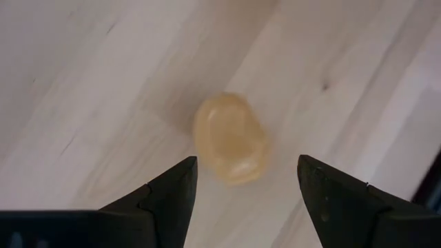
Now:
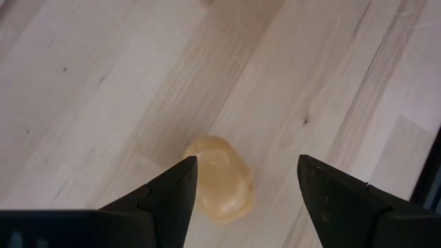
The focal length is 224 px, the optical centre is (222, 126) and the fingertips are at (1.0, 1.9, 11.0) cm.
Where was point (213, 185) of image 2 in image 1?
[226, 145]
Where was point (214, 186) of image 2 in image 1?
[227, 146]
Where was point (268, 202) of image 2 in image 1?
[282, 167]
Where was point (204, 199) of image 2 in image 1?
[215, 159]
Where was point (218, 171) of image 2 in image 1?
[232, 131]
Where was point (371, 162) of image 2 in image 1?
[393, 129]
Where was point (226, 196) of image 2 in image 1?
[238, 158]
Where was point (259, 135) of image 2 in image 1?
[276, 97]
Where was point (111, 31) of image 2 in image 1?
out of view
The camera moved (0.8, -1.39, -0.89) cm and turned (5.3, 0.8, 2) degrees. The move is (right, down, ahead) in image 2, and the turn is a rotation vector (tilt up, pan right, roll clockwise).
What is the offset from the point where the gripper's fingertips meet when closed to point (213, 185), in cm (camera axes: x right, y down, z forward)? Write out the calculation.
Match in image 1: (226, 145)
Lens distortion: small
Corrected for the turn = (226, 145) rotated by (-5.3, -0.8, -2) degrees = (224, 166)
Parallax in y = 166 - 185 = -19 px
Pixels from centre = 166 - 126 = 40 px
Depth = (focal length * move down - pixels from centre * move ahead) / parallax = (224 * (-1.39) - 40 * (-0.89)) / (-19) = (-311.36 - (-35.6)) / (-19) = -275.76 / (-19) = 14.5 cm
Right of the camera = (x - centre x) * depth / focal length = (213 - 222) * 14.5 / 224 = -0.6 cm
Down from the camera = (y - centre y) * depth / focal length = (185 - 126) * 14.5 / 224 = 3.8 cm
From the fingertips = (right, down, depth) - fingertips = (-0.6, 3.8, 14.5) - (1.0, 1.9, 11.0) = (-1.6, 1.9, 3.5) cm
Would the fingertips close on that exact spot? no
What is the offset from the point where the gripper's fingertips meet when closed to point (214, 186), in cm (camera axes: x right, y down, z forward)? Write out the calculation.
Match in image 1: (227, 146)
Lens distortion: small
Corrected for the turn = (227, 146) rotated by (-5.3, -0.8, -2) degrees = (225, 167)
Parallax in y = 167 - 186 = -19 px
Pixels from centre = 167 - 126 = 41 px
Depth = (focal length * move down - pixels from centre * move ahead) / parallax = (224 * (-1.39) - 41 * (-0.89)) / (-19) = (-311.36 - (-36.49)) / (-19) = -274.87 / (-19) = 14.5 cm
Right of the camera = (x - centre x) * depth / focal length = (214 - 222) * 14.5 / 224 = -0.5 cm
Down from the camera = (y - centre y) * depth / focal length = (186 - 126) * 14.5 / 224 = 3.9 cm
From the fingertips = (right, down, depth) - fingertips = (-0.5, 3.9, 14.5) - (1.0, 1.9, 11.0) = (-1.5, 2.0, 3.5) cm
Would the fingertips close on that exact spot? no
